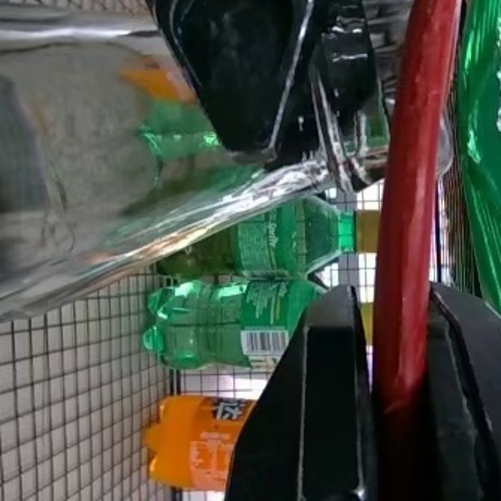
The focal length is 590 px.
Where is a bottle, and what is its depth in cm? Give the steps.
Pixel: (238, 323)
Edges: (232, 283), (232, 364)
Apparent size = 364 - 283 = 81 px
Physical size ≈ 5.6 cm
Depth = focal length · physical size / apparent size = 590 · 5.6 / 81 = 40.8 cm
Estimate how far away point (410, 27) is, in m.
0.069
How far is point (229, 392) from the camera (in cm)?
43.6
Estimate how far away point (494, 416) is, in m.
0.061
